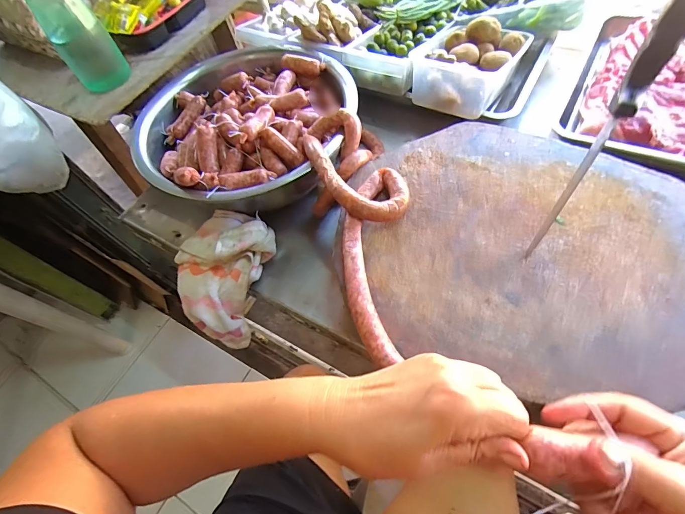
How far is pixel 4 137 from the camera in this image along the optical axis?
0.589 metres

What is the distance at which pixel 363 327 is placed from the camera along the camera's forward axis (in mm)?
386

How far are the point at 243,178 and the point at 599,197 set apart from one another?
1.575ft

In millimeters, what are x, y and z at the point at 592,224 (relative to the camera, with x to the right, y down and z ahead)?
(310, -41, 445)

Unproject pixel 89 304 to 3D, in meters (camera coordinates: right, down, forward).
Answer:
(-0.835, 0.158, 1.187)

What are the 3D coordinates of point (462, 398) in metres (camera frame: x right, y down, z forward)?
(0.070, 0.082, 0.209)

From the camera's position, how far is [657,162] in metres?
0.550

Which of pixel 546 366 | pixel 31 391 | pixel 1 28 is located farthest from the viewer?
pixel 31 391

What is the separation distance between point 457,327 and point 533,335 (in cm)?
7.9

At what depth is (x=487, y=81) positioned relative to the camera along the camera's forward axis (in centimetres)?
58.9

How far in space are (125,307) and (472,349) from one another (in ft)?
4.265

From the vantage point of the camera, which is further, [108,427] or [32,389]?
[32,389]

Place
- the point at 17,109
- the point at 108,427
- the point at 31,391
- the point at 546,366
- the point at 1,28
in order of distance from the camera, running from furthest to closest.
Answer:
1. the point at 31,391
2. the point at 1,28
3. the point at 17,109
4. the point at 546,366
5. the point at 108,427

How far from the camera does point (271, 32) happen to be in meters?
0.754

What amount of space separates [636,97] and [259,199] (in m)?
0.468

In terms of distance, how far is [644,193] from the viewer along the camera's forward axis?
456 millimetres

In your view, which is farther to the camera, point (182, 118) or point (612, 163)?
point (182, 118)

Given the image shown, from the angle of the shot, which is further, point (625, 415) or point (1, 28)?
point (1, 28)

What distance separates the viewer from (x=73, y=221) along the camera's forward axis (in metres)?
0.927

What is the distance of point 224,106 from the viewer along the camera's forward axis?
0.627 metres

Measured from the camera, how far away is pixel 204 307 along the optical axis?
0.530 meters

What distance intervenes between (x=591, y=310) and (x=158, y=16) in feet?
2.881

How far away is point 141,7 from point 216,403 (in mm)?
785
